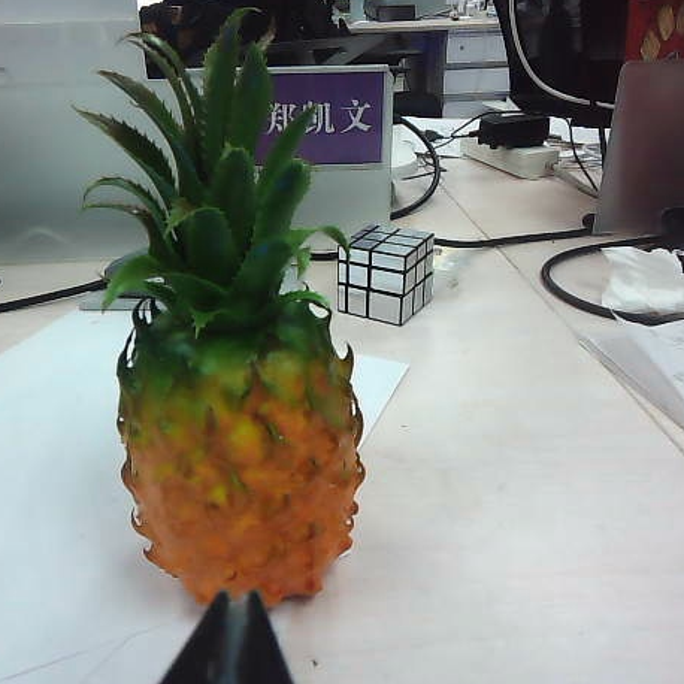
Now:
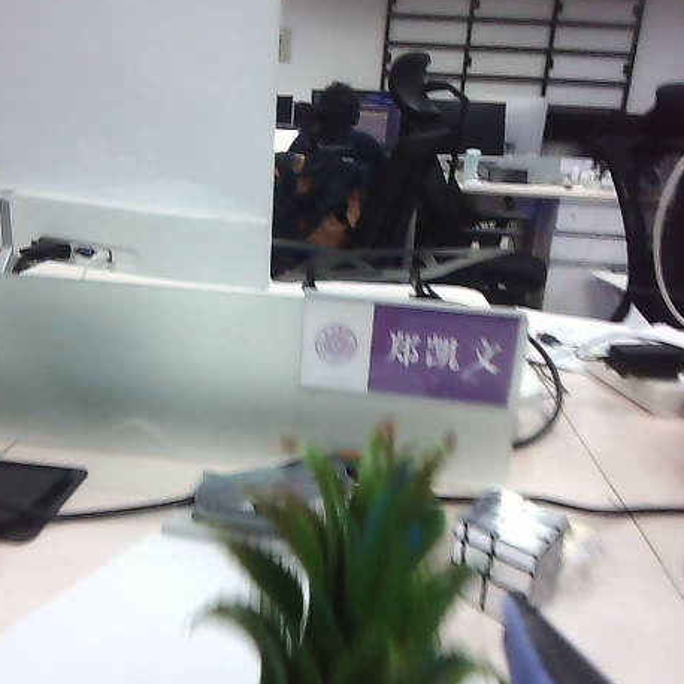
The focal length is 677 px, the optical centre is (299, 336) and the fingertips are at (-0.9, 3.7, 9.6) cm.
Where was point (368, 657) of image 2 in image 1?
[224, 173]
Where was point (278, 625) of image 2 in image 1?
[153, 194]
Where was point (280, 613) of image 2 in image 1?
[155, 185]
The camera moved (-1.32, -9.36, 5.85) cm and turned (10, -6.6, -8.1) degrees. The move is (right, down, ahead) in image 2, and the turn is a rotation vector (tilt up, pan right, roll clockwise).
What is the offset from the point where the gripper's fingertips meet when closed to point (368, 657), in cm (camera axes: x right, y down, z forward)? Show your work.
In image 1: (224, 173)
Lens distortion: small
Corrected for the turn = (224, 173) rotated by (-10, 6.6, 8.1) degrees = (318, 291)
Shift in y = 291 − 657 = -366 px
Pixels from centre = 291 − 336 = -45 px
Depth = (focal length × move down − pixels from centre × move ahead) / shift = (677 × (-9.36) − (-45) × 5.85) / (-366) = (-6336.72 − (-263.25)) / (-366) = -6073.47 / (-366) = 16.6 cm
Right of the camera = (x − centre x) × depth / focal length = (368 − 299) × 16.6 / 677 = 1.7 cm
Down from the camera = (y − centre y) × depth / focal length = (657 − 336) × 16.6 / 677 = 7.9 cm
Offset = (right, down, depth) − fingertips = (1.7, 7.9, 16.6) − (-0.9, 3.7, 9.6) = (2.6, 4.2, 7.0) cm
Between the fingers? no
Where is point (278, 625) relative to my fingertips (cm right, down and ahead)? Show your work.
In image 1: (153, 194)
Lens distortion: small
Corrected for the turn = (153, 194) rotated by (-10, 6.6, 8.1) degrees = (248, 302)
Shift in y = 302 − 625 = -323 px
Pixels from centre = 302 − 336 = -34 px
Depth = (focal length × move down − pixels from centre × move ahead) / shift = (677 × (-9.36) − (-34) × 5.85) / (-323) = (-6336.72 − (-198.9)) / (-323) = -6137.82 / (-323) = 19.0 cm
Right of the camera = (x − centre x) × depth / focal length = (278 − 299) × 19.0 / 677 = -0.6 cm
Down from the camera = (y − centre y) × depth / focal length = (625 − 336) × 19.0 / 677 = 8.1 cm
Offset = (right, down, depth) − fingertips = (-0.6, 8.1, 19.0) − (-0.9, 3.7, 9.6) = (0.3, 4.4, 9.4) cm
Between the fingers? no
